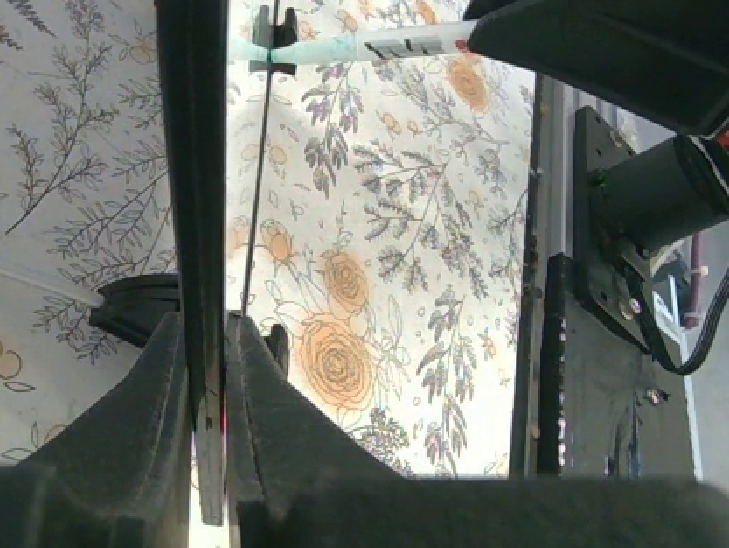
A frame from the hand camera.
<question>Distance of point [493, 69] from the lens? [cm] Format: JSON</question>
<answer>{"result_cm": 54.5}</answer>
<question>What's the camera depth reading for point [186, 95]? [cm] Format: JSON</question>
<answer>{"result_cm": 6.7}</answer>
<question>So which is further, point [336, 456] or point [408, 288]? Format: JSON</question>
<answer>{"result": "point [408, 288]"}</answer>
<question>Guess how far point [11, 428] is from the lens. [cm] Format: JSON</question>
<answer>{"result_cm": 20.7}</answer>
